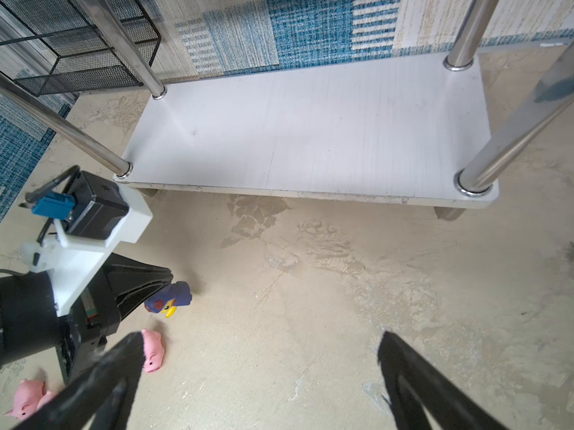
The point at [531, 392] further away than the point at [53, 24]? (yes/no)
Answer:
no
Estimate the real-world distance between the point at [375, 112] and the point at [531, 392]. A rough figure will do. Tell me briefly.
Answer:
My estimate is 30 cm.
Which is nearer in depth, the point at [226, 163] or the point at [448, 372]? Tell me briefly.
Answer:
The point at [448, 372] is the nearer one.
Next, the distance between the point at [226, 163] and the point at [448, 372]. A rough figure will do. Tell me briefly.
Answer:
Looks like 33 cm.
Would you say the point at [141, 403] is behind the point at [183, 104], depth-wise, from the camera's view? (yes/no)
Answer:
no
